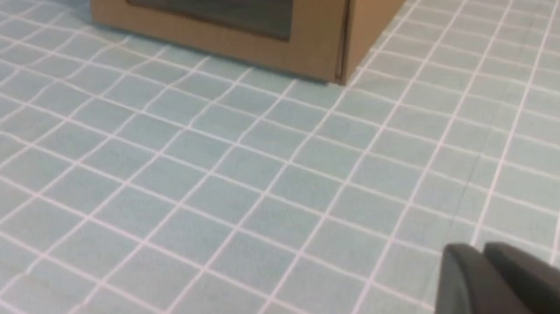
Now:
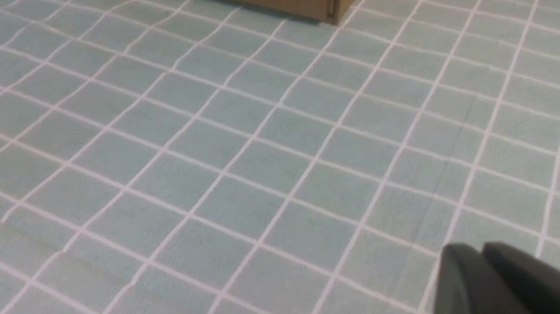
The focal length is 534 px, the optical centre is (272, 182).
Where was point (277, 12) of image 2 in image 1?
[288, 73]
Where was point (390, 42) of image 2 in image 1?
[395, 103]
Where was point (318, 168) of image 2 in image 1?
[328, 224]
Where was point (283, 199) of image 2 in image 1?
[294, 254]
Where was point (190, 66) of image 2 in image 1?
[205, 124]
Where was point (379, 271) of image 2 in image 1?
out of view
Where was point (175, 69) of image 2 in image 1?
[190, 127]
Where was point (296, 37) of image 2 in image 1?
[306, 97]
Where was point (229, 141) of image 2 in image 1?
[243, 197]
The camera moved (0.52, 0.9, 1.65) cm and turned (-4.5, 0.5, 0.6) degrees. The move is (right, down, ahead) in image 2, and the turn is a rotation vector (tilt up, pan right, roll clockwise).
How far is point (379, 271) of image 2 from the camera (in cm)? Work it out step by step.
Same point in image 1: out of view, so can't triangulate
Estimated depth ≈ 29.7 cm
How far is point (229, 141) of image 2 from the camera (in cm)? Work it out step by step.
Same point in image 1: (243, 197)
Lens distortion: small
With the camera's turn undone = (243, 197) rotated by (4.5, -0.5, -0.6) degrees = (238, 155)
Shift in y = 155 − 141 = 14 px
Pixels from centre = 155 − 182 = -27 px
Depth = (focal length × move down − pixels from centre × move ahead) ÷ shift = (534 × 0.9 − (-27) × 1.65) ÷ 14 = (480.6 − (-44.55)) ÷ 14 = 525.15 ÷ 14 = 37.5 cm
